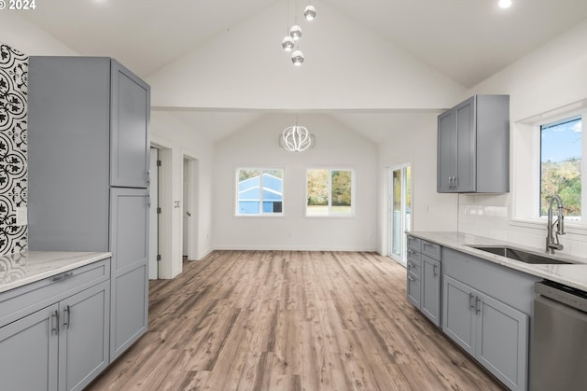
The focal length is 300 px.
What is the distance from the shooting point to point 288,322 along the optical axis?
322 cm

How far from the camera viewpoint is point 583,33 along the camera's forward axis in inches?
90.7

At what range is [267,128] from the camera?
741cm

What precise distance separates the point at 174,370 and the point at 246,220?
17.1ft

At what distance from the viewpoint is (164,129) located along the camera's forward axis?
4590 mm

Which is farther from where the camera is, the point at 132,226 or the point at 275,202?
the point at 275,202

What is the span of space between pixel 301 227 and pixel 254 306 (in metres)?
3.86

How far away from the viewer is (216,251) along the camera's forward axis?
7.22m

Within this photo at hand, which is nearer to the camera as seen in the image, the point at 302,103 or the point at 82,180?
the point at 82,180

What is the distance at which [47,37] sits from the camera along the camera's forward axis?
2485 mm

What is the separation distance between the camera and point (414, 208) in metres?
5.11

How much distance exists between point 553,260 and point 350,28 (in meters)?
3.19

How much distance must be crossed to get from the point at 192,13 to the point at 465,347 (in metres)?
4.08

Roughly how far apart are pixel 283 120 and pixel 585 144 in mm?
5766

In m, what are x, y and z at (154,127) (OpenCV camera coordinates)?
(-1.98, -0.97, 4.27)

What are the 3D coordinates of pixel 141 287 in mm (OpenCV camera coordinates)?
(-1360, 826, 2672)

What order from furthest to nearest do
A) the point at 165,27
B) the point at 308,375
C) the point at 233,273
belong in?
the point at 233,273, the point at 165,27, the point at 308,375

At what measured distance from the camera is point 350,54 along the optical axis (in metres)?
3.70

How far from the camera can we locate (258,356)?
2.53 meters

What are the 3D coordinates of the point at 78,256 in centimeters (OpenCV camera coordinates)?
(-149, 42, 207)

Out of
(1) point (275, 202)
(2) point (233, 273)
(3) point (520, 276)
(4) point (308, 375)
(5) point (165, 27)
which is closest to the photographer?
(3) point (520, 276)

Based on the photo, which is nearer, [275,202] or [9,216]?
[9,216]

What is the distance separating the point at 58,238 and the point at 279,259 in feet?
14.8
